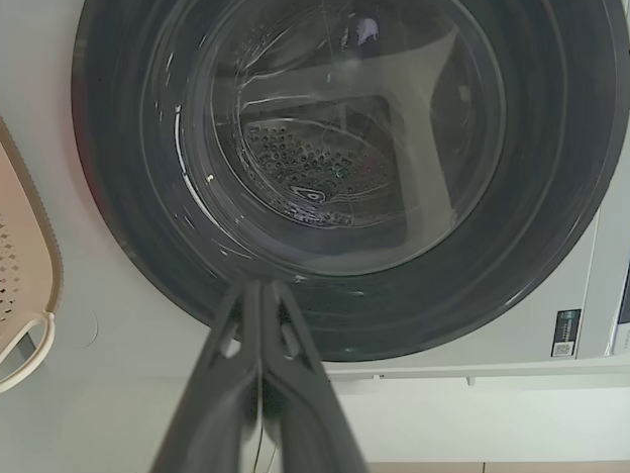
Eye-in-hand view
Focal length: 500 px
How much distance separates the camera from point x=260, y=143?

20.0 inches

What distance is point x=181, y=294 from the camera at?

19.9 inches

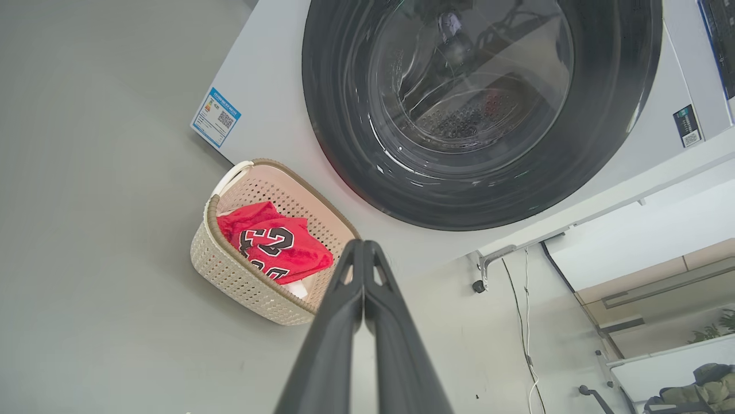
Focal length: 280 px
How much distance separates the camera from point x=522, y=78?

16.3 inches

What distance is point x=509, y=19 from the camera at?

14.9 inches

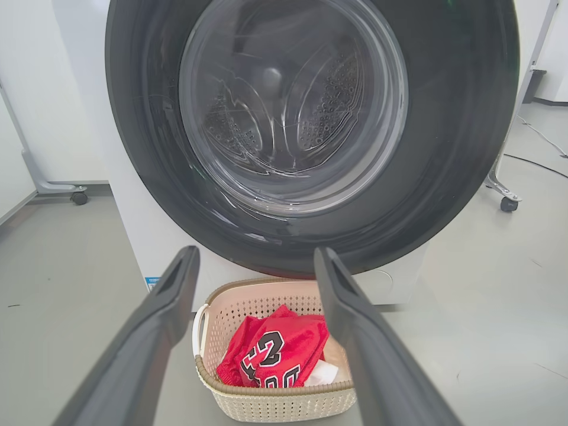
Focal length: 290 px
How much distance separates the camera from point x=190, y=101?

17.4 inches

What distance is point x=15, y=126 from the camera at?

38.5 inches

